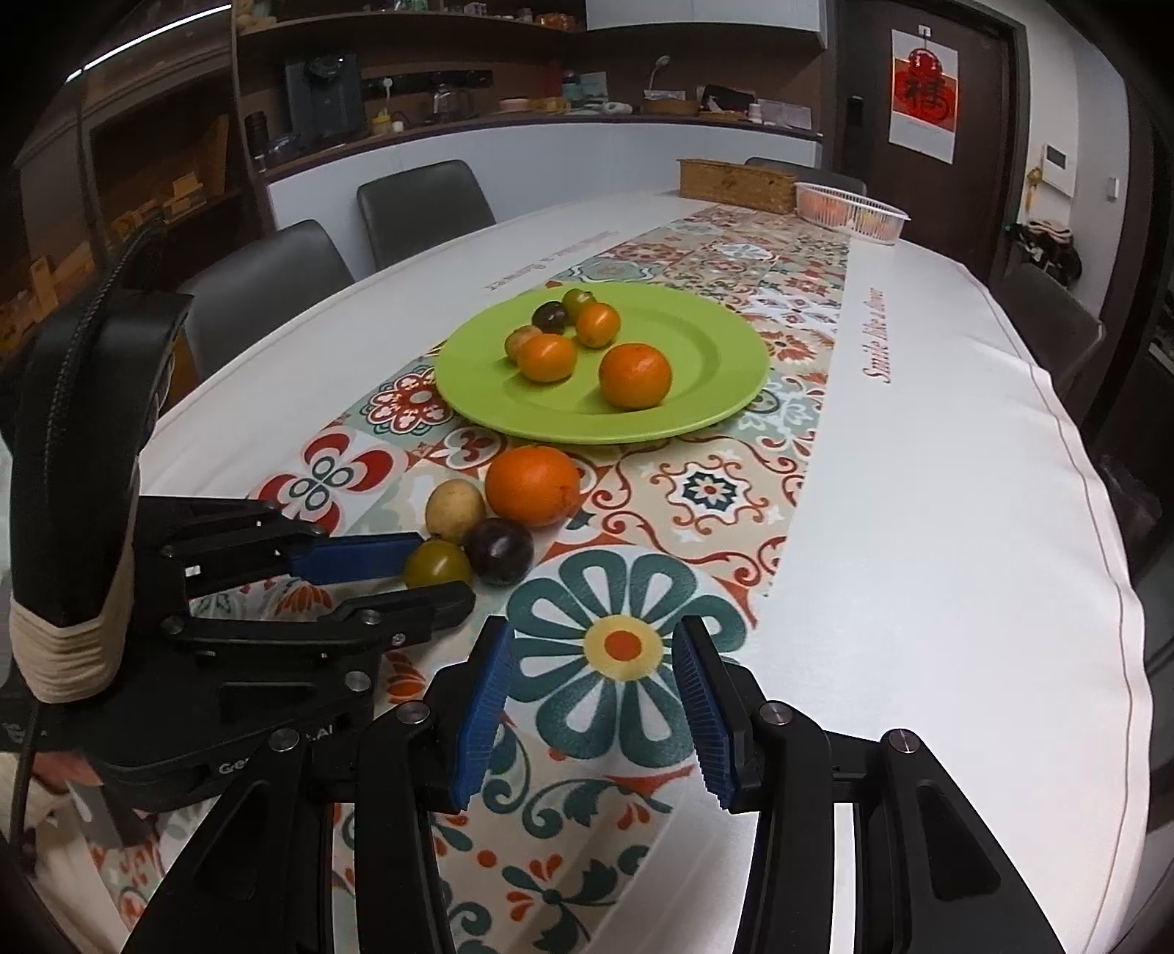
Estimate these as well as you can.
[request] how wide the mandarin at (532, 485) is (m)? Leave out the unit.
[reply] 0.040
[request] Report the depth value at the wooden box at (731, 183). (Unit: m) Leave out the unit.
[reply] 0.774
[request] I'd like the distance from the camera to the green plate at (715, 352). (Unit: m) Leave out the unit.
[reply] 0.288
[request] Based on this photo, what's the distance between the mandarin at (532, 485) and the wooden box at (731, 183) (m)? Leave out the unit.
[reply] 0.970
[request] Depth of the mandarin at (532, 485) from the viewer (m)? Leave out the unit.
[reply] 0.181
